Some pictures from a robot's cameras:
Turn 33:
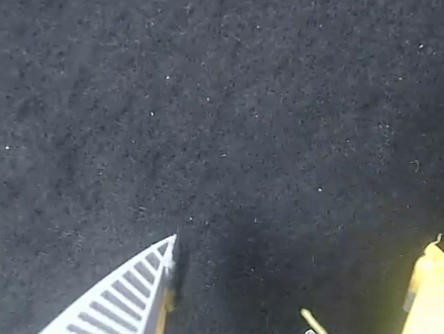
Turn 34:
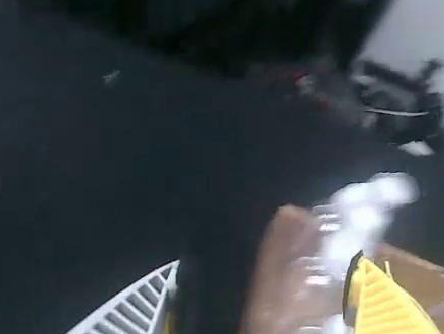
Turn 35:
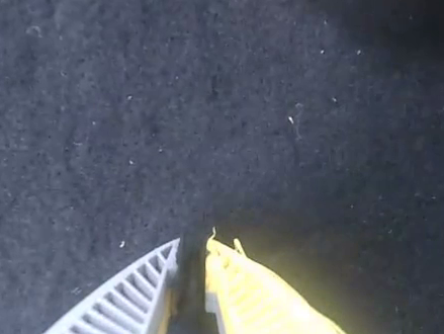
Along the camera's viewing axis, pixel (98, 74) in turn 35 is 0.143 m out.
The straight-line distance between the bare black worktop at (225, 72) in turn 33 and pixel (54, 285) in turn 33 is 0.089 m.
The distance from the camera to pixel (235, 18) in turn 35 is 0.143 m.
